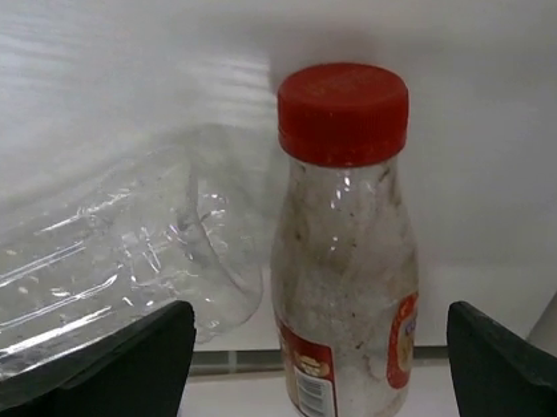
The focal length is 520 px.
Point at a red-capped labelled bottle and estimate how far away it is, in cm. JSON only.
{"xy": [342, 274], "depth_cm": 18.2}
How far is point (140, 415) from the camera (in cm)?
11.1
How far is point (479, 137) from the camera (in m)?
0.199
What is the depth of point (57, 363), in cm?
9.6
